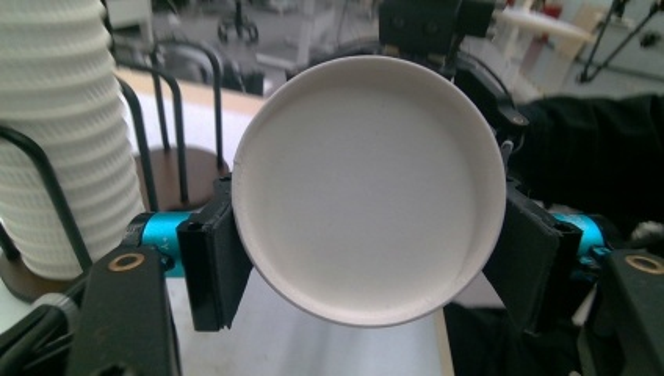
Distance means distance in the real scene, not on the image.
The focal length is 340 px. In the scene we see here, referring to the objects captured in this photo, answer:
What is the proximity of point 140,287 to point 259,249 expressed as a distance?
0.027m

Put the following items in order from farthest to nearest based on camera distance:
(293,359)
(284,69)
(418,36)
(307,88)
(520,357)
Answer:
(284,69) > (520,357) > (293,359) > (418,36) > (307,88)

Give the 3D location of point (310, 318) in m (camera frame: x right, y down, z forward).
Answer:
(-0.016, 0.096, 0.250)

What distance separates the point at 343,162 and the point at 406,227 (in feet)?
0.072

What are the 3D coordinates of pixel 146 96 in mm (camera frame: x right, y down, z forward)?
(-271, -133, 493)

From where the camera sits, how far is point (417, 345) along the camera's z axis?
0.249 metres

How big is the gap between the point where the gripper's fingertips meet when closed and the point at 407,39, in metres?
0.120

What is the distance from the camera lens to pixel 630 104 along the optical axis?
320 mm

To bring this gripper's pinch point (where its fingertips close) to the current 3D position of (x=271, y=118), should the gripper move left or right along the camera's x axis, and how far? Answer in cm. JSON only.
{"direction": "left", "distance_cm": 2.4}

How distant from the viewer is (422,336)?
0.256 m

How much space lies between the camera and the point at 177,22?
10.212 ft

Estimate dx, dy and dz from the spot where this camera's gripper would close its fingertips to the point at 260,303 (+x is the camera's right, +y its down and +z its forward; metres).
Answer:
(-0.063, 0.079, 0.140)

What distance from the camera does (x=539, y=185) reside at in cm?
33.9

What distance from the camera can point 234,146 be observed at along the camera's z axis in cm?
42.1

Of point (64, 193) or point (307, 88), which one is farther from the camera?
point (64, 193)

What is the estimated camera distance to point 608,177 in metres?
0.329

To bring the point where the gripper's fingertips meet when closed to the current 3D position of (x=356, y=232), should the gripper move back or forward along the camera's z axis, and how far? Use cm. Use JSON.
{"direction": "back", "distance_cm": 3.1}

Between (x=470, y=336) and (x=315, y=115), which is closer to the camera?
(x=315, y=115)

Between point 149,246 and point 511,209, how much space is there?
85 millimetres

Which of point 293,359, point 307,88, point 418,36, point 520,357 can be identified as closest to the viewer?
point 307,88

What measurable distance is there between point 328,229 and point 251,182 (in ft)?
0.071

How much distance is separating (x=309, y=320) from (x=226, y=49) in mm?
2950

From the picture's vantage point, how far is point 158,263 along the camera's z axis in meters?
0.067

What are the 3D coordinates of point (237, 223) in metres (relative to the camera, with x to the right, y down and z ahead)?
(-0.022, 0.008, 0.080)

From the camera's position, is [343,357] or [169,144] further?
[169,144]

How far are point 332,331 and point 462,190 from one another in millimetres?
196

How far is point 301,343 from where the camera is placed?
0.233 meters
